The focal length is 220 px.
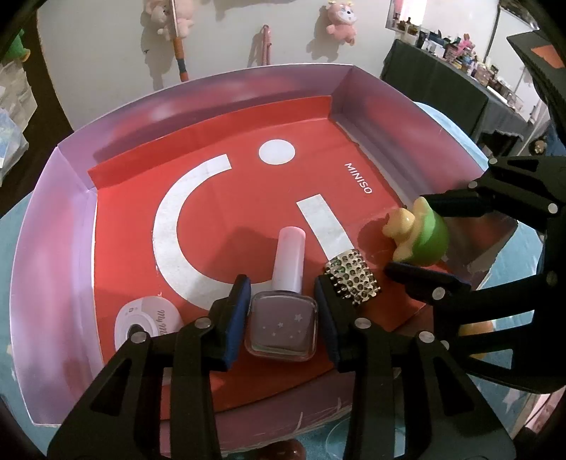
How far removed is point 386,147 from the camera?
0.192m

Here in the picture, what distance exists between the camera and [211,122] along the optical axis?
173mm

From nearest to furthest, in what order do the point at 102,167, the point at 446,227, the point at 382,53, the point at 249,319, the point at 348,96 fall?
the point at 249,319 < the point at 446,227 < the point at 102,167 < the point at 348,96 < the point at 382,53

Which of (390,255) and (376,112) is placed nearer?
(390,255)

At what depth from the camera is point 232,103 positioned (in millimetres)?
173

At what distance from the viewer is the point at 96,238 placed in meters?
0.137

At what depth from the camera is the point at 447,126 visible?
26.7 centimetres

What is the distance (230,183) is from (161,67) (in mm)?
987

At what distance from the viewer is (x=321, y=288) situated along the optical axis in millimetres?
103

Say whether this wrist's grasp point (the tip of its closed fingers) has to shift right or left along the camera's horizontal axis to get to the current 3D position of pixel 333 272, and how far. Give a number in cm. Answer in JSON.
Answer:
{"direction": "right", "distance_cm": 2.8}

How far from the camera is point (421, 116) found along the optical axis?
0.139m

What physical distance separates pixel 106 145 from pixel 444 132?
0.947ft

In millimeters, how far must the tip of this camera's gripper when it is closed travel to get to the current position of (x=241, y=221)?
52

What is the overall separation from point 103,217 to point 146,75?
977mm

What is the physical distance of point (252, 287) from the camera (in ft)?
0.419

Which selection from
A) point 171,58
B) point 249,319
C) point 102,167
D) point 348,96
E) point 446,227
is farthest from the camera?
point 171,58

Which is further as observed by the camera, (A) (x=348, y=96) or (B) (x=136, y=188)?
(A) (x=348, y=96)

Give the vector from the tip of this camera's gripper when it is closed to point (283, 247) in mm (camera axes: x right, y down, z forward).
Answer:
(1, -22, -3)

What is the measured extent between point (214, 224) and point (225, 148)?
0.261 ft

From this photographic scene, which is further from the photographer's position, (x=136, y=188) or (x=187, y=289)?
(x=136, y=188)

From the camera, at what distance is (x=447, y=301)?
74 millimetres

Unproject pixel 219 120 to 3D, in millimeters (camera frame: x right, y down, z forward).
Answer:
(-55, -94, 174)

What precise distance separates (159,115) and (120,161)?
0.055 m

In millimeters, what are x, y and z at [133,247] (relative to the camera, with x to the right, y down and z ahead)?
(-110, 17, 136)

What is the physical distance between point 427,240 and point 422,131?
0.320 ft

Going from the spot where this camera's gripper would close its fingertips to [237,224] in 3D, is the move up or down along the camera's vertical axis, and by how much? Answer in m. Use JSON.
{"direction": "up", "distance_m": 0.035}

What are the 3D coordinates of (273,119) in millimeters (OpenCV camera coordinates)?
(-7, -104, 196)
